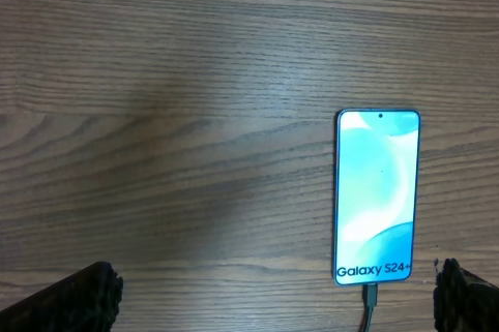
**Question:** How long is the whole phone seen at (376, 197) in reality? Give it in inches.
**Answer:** approx. 6 in

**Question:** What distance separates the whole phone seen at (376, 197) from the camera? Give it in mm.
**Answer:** approx. 296 mm

